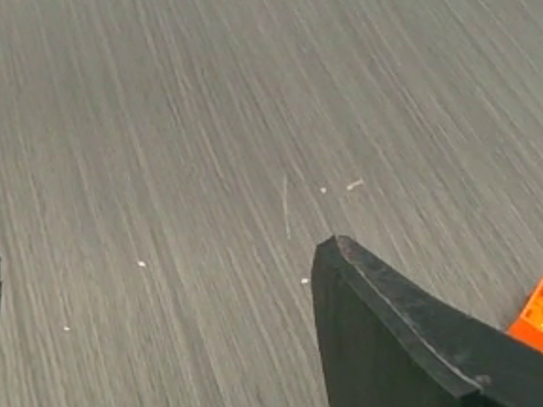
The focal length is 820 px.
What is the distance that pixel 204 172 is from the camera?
39.9 centimetres

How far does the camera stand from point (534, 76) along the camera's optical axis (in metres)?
0.503

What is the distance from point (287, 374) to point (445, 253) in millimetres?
107

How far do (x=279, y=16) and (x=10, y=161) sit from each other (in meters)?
0.195

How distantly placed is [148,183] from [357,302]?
27.9 cm

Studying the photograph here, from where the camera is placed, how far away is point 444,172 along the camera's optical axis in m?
0.435

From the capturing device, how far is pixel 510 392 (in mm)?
80

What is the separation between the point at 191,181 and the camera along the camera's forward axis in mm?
393

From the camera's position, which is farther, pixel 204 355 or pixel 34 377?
pixel 204 355

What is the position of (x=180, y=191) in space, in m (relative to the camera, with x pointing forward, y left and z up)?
(0.387, 0.044, 0.006)

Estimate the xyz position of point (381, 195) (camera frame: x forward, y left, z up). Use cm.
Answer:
(41.5, -5.3, 0.5)

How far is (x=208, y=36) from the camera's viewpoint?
18.20 inches

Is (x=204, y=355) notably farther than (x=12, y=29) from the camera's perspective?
No

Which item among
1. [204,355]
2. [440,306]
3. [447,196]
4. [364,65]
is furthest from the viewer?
[364,65]

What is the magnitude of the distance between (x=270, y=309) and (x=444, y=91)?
189 millimetres

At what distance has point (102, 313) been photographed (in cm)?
33.7

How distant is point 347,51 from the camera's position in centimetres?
48.0

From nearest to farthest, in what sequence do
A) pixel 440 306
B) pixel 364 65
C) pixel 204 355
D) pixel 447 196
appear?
pixel 440 306 < pixel 204 355 < pixel 447 196 < pixel 364 65

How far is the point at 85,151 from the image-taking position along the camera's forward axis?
1.278ft

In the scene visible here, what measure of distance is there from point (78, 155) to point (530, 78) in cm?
27.5

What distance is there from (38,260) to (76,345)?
1.74 inches

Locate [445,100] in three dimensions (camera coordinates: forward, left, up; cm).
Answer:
(47.1, -9.6, 5.8)

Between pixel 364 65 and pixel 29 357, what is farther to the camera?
pixel 364 65
